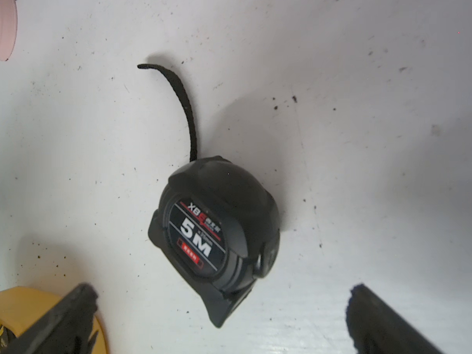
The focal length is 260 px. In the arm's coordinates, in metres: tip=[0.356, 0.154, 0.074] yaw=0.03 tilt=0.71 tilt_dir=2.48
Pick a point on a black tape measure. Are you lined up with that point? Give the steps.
Black tape measure: pixel (214, 226)
Spot straight below the gripper: (257, 262)
Offset right in the picture ≈ -0.020 m
Offset up in the picture ≈ 0.015 m
Picture right, in the arm's axes = (cos(yaw), sin(yaw)) = (cos(0.03), sin(0.03)) = (1.000, 0.030)
Picture up, in the arm's axes = (-sin(yaw), cos(yaw)) = (-0.030, 1.000)
Move = offset right · picture right + offset up · picture up = -0.020 · (1.000, 0.030) + 0.015 · (-0.030, 1.000) = (-0.020, 0.014) m
Target = tip + move = (0.356, 0.154) + (-0.020, 0.014) = (0.336, 0.168) m
Length of the move = √((-0.020)² + 0.014²) = 0.024 m
Lined up (within 0.02 m)? 0.024 ≥ 0.02, so no
